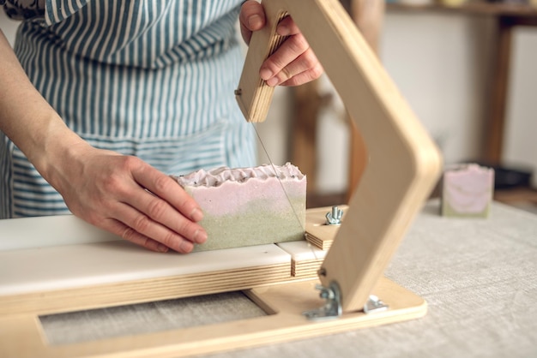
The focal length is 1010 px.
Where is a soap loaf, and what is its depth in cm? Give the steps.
Location: (248, 204)
Opposite edges: (172, 176), (304, 207)
Size in pixels = sqrt((304 - 172)^2 + (207 - 176)^2) = 136 px
True size: about 14.5 cm
Distance from the camera = focal length * true size / size in pixels = 1010 * 14.5 / 136 = 107.7 cm
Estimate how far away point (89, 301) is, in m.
0.986
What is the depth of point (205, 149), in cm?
142.2
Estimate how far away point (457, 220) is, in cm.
136.4
